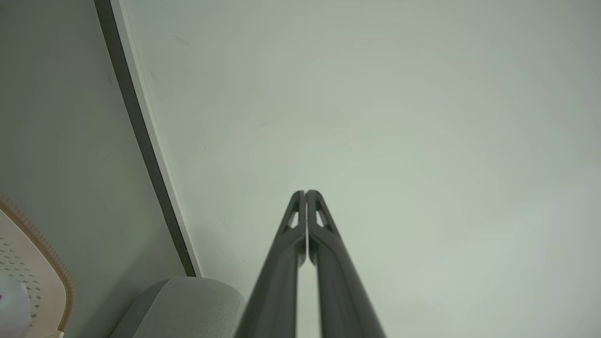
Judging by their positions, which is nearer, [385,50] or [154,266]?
[385,50]

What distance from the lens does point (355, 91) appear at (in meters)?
0.541

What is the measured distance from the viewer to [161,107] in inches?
23.85

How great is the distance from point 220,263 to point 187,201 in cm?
32.5

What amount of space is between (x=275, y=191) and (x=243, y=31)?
435 mm

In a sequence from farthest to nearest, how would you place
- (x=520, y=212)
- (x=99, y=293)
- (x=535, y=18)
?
(x=520, y=212) → (x=99, y=293) → (x=535, y=18)

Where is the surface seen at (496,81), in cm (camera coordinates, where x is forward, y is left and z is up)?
(49.3, -43.9, 18.2)

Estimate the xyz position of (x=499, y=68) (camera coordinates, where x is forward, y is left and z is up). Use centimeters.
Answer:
(48.0, -43.6, 20.6)

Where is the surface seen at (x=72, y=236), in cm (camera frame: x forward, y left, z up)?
(44.5, 46.0, -14.9)

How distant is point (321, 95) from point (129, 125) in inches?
19.49

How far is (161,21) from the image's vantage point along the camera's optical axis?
0.501 meters

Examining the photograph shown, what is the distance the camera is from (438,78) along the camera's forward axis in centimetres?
50.6

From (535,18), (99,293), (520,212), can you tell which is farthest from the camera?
(520,212)

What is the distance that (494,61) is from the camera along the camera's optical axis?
0.474 metres

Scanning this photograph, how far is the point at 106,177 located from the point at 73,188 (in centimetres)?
7.9

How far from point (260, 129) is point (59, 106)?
40.1cm

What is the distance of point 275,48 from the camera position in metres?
0.509

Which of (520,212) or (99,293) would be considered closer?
(99,293)

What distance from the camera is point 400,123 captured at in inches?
22.35

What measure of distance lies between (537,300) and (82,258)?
1520mm

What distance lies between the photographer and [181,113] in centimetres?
60.9

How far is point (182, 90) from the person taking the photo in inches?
22.71

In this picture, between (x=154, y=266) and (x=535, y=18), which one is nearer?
(x=535, y=18)
